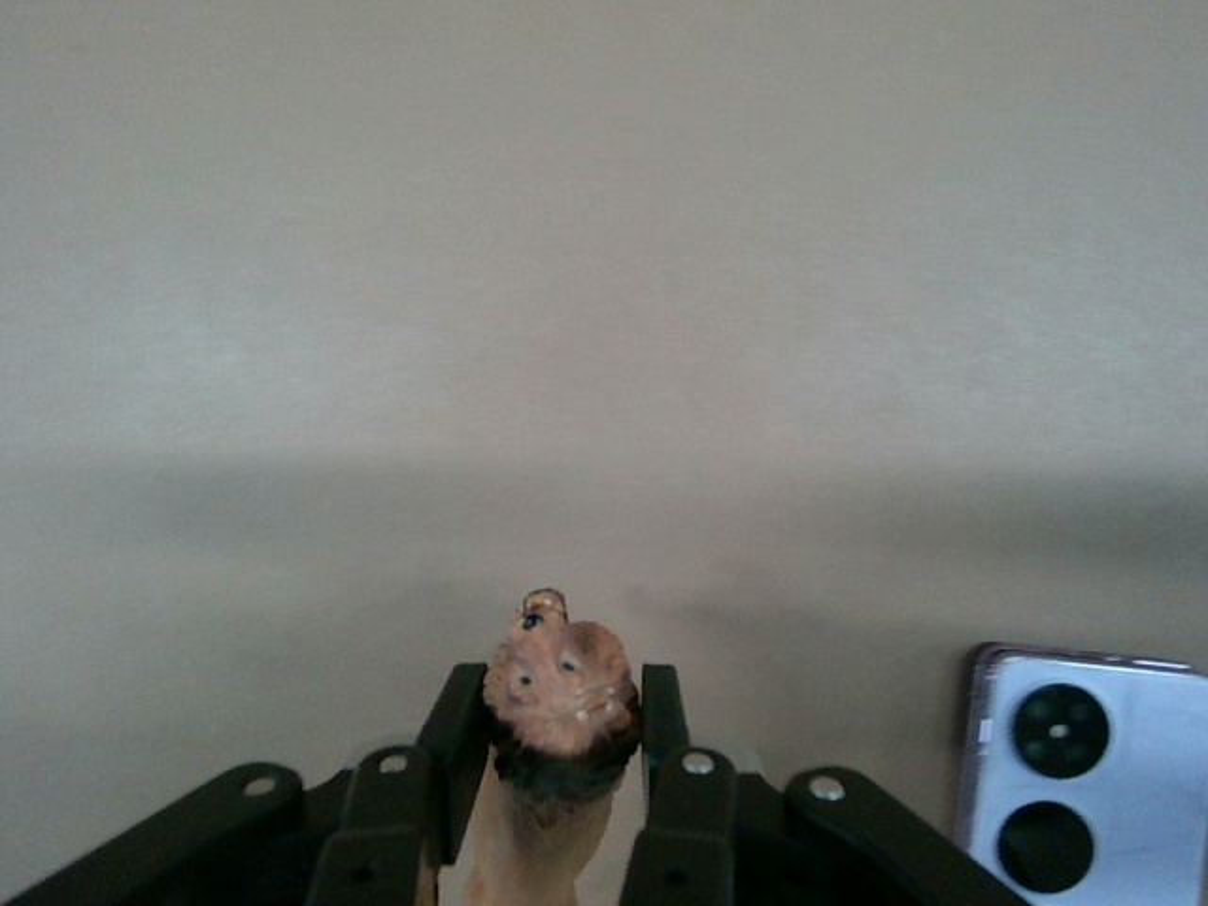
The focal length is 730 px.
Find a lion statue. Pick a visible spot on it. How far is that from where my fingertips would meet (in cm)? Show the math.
Where the fingertips would meet: pixel (563, 737), depth ~ 16.4 cm
Lion statue: pixel (559, 727), depth ~ 13.5 cm
Forward = object depth - fingertip depth = 13.5 - 16.4 = -2.9 cm
Right of the fingertips ~ 0.1 cm
Down from the fingertips ~ -1.3 cm
Distance = sqrt(forward**2 + right**2 + down**2) = sqrt((-2.9)**2 + 0.1**2 + (-1.3)**2) = 3.2 cm
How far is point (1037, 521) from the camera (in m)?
0.249
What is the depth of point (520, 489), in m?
0.262
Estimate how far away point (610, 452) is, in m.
0.259
